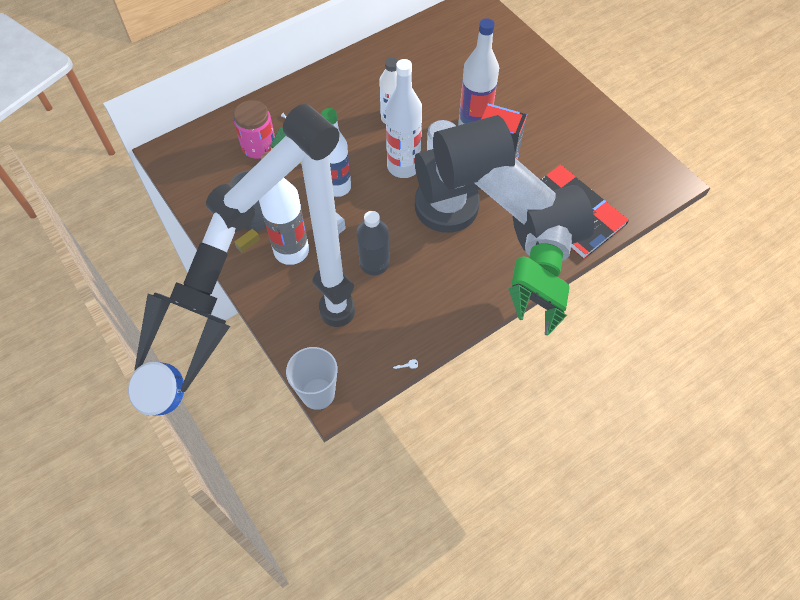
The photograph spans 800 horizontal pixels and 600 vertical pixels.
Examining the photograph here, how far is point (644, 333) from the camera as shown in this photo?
2471 mm

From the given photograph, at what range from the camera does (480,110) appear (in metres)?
1.632

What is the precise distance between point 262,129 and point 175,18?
191.2 cm

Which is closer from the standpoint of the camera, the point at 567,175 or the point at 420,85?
the point at 567,175

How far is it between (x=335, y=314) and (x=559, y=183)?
0.592 m

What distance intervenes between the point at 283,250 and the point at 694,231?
177.1 cm

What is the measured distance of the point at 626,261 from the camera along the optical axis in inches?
102.79

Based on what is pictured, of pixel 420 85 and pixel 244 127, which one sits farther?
pixel 420 85

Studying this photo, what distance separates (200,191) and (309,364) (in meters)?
0.535

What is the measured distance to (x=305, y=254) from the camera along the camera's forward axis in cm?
154.7

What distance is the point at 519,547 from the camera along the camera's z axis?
2.133m

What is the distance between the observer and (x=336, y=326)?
4.820 ft

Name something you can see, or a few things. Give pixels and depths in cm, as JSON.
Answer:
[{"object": "can", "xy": [155, 388], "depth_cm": 115.9}]

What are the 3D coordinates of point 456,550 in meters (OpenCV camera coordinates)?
(0.165, 0.731, 2.129)

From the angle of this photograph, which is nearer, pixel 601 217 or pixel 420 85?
pixel 601 217

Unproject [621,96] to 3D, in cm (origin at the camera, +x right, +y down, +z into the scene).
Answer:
(91.0, -83.6, 299.9)

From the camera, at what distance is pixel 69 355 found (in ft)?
7.986

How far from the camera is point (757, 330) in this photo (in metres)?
2.476
